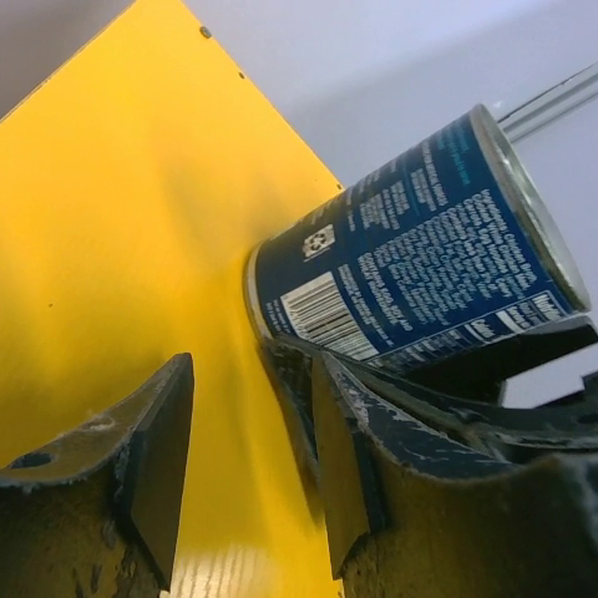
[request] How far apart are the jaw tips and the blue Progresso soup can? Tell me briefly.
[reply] My estimate: 65 mm.
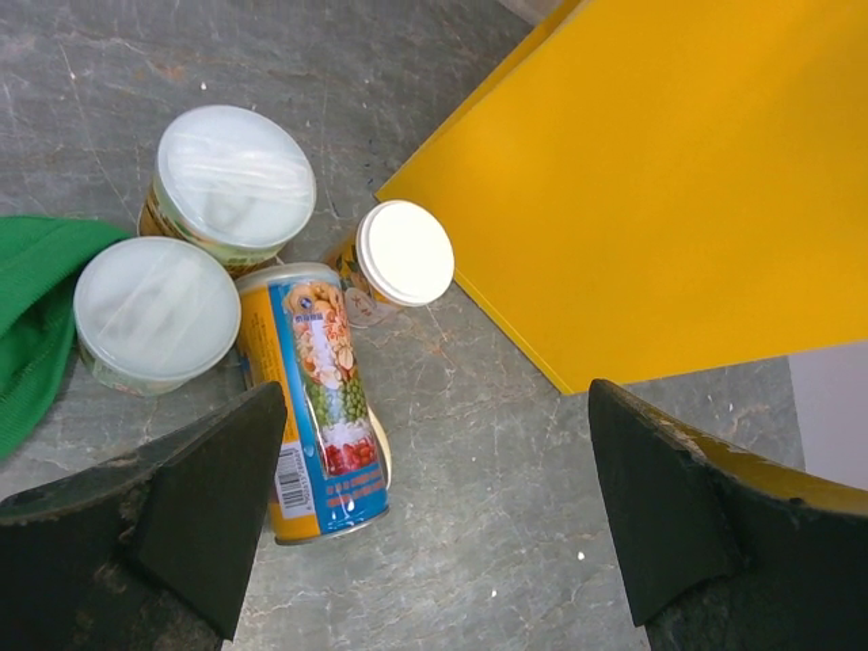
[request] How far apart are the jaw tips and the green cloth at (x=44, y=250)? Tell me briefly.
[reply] My estimate: 205 mm.
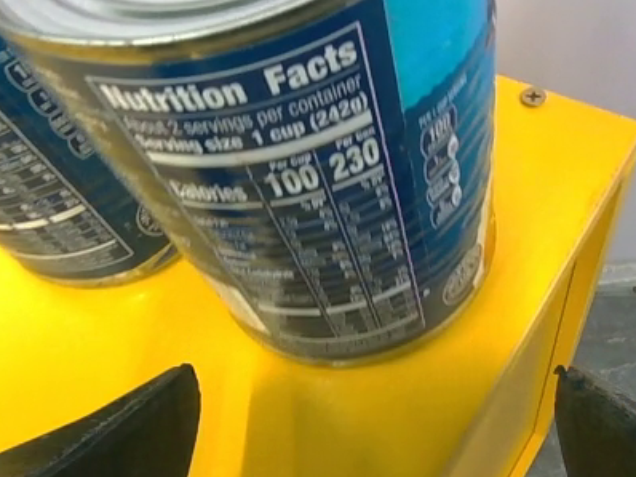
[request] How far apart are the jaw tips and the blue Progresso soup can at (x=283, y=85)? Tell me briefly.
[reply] My estimate: 82 mm.
